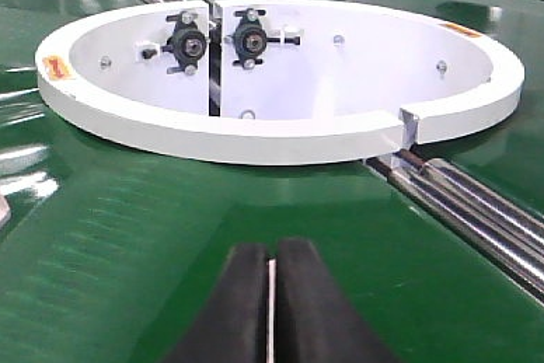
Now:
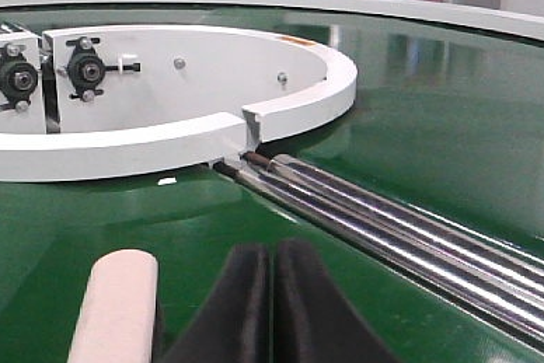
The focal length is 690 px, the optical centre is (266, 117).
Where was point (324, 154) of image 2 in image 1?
[478, 161]
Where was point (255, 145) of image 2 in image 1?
[410, 143]
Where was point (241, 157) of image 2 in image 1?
[395, 155]
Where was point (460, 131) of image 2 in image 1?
out of view
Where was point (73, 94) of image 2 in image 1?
[236, 61]
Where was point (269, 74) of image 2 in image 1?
[429, 62]
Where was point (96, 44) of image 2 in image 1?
[261, 15]
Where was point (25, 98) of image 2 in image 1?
[194, 63]
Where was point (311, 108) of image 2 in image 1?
[473, 113]
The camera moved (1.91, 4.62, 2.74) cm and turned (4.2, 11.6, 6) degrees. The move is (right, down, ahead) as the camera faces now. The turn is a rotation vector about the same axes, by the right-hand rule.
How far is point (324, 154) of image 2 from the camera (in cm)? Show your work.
In image 1: (478, 161)
Lens distortion: small
With the camera's turn undone = (478, 161) rotated by (-4.2, -11.6, -6) degrees = (339, 195)
Parallax in y = 195 − 154 = 41 px
Pixels from centre = 195 − 117 = 78 px
Depth = (focal length × move down − pixels from centre × move ahead) ÷ parallax = (690 × 4.62 − 78 × 2.74) ÷ 41 = (3187.8 − 213.72) ÷ 41 = 2974.08 ÷ 41 = 72.5 cm
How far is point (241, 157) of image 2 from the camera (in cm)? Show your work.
In image 1: (395, 155)
Lens distortion: small
With the camera's turn undone = (395, 155) rotated by (-4.2, -11.6, -6) degrees = (260, 199)
Parallax in y = 199 − 157 = 42 px
Pixels from centre = 199 − 117 = 82 px
Depth = (focal length × move down − pixels from centre × move ahead) ÷ parallax = (690 × 4.62 − 82 × 2.74) ÷ 42 = (3187.8 − 224.68) ÷ 42 = 2963.12 ÷ 42 = 70.6 cm
